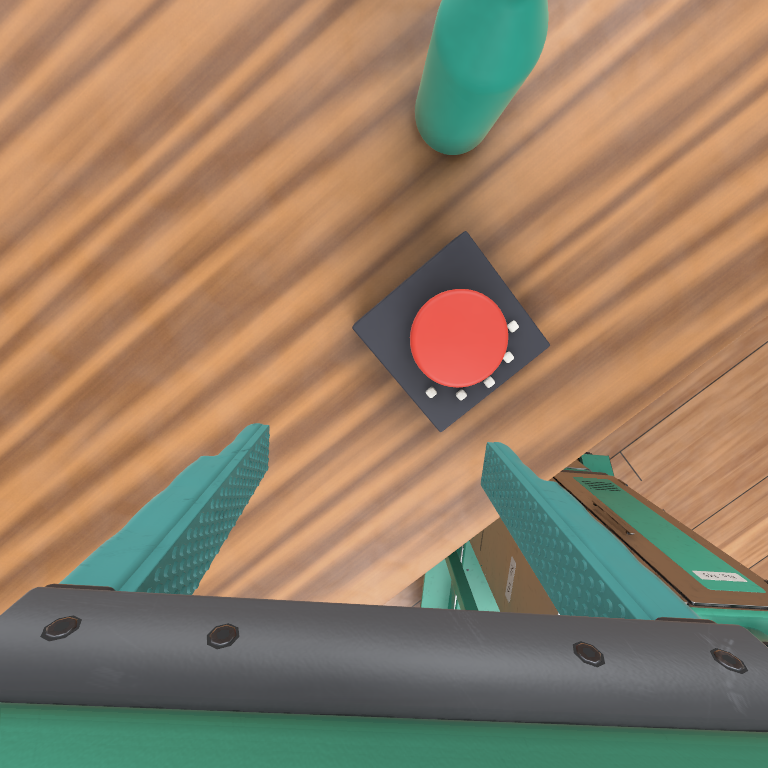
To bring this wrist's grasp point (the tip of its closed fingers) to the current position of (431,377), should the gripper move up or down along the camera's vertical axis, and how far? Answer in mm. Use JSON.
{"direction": "up", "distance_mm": 41}

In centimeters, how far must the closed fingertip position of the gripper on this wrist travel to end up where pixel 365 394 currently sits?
18.5

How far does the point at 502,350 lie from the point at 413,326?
0.234ft

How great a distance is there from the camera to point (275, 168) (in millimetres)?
345

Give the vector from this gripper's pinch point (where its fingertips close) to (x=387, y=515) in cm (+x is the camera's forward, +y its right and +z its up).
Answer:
(20.9, 0.7, -9.9)

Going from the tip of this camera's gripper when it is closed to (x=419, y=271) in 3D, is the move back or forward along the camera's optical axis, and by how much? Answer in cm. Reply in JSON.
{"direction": "forward", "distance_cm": 11.9}

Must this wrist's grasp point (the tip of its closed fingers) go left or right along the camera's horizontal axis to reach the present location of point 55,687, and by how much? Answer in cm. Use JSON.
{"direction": "left", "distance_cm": 3.9}

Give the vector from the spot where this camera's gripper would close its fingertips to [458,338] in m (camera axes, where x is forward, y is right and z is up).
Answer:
(0.102, 0.060, 0.071)

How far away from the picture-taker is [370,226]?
0.358m

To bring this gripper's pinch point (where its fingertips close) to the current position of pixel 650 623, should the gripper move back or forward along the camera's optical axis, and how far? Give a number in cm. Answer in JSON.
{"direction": "back", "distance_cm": 13.1}

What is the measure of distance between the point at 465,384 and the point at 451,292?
0.071m

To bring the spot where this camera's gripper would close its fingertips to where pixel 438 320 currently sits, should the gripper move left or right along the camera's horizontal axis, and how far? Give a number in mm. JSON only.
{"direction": "right", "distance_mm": 44}

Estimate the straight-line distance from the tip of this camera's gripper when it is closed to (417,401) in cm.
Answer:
14.5

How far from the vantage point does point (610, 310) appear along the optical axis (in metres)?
0.381

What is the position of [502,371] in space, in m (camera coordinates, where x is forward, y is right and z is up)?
(0.343, 0.101, 0.011)

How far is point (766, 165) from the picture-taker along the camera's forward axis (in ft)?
1.183

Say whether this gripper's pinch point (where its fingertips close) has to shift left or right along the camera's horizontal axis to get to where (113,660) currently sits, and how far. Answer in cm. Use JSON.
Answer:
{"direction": "left", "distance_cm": 3.5}

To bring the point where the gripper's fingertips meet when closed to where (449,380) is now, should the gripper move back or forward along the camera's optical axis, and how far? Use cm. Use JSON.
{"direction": "forward", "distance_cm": 10.9}

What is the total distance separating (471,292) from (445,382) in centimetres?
7.1

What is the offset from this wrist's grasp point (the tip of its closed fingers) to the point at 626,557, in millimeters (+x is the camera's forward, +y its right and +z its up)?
(-92, 72, -13)
